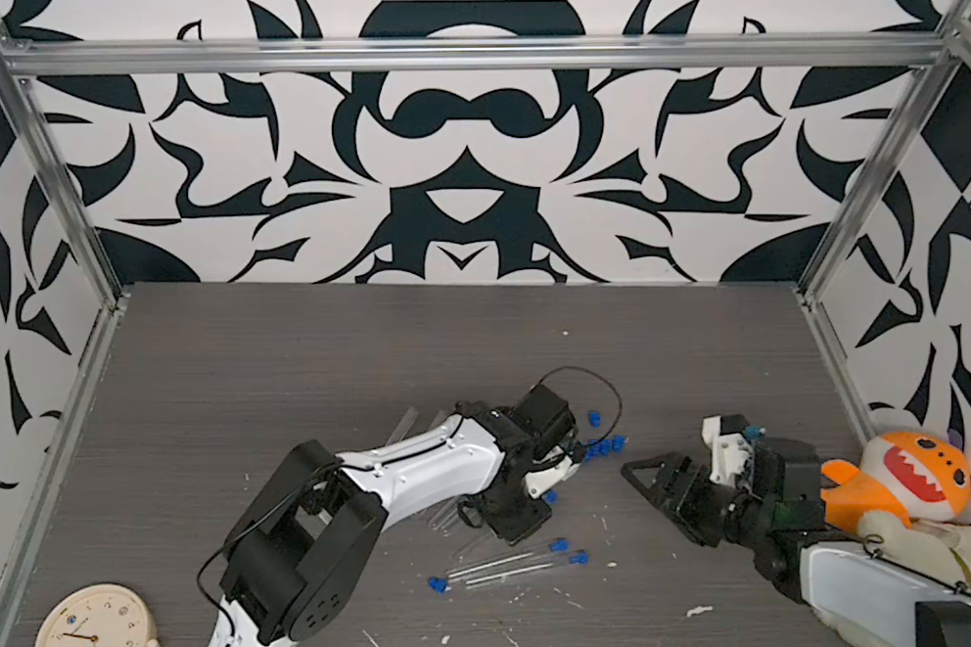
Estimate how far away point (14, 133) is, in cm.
102.7
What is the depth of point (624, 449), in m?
1.045
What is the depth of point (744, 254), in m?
1.242
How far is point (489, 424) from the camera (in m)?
0.718
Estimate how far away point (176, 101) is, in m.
1.028
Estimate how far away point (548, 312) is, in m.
1.273
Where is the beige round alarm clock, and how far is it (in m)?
(97, 641), 0.838 m
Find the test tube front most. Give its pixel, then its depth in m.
(580, 558), 0.930 m
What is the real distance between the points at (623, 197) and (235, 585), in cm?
86.2
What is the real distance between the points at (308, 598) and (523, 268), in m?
0.822
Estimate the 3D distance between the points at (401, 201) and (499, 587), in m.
0.604
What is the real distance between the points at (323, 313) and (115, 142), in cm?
40.6
